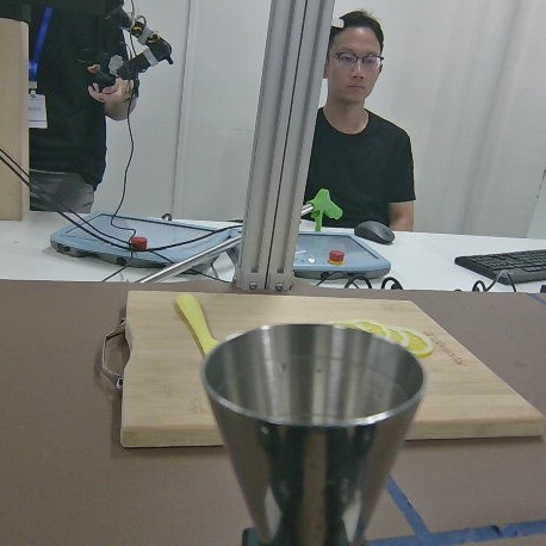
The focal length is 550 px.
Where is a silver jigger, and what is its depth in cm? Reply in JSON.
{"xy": [315, 402], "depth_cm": 14.6}
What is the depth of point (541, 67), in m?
2.234
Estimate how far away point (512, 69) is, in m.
2.354
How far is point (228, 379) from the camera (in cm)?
13.3
